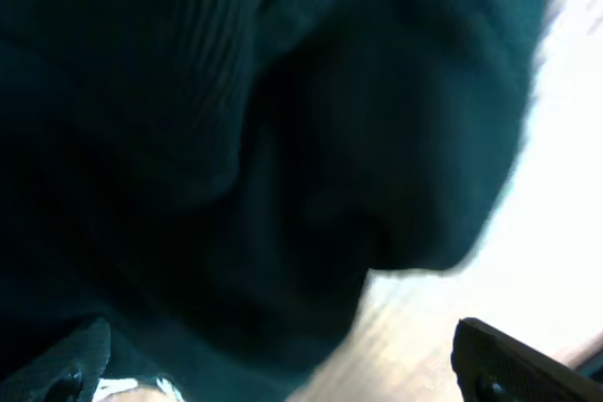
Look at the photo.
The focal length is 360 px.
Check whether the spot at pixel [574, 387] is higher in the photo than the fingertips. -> No.
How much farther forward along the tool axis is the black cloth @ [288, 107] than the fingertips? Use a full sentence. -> The axial distance from the jaws to the black cloth is 1.6 in.
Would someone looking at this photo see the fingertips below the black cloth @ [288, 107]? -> Yes.
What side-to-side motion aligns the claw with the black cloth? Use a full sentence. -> The arm's lateral step to align the jaws with the black cloth is 0.1 in right.
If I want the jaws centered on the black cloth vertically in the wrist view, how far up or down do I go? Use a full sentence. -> The TCP, moving up or down in the tool frame to center on the black cloth, needs to go 1.9 in up.
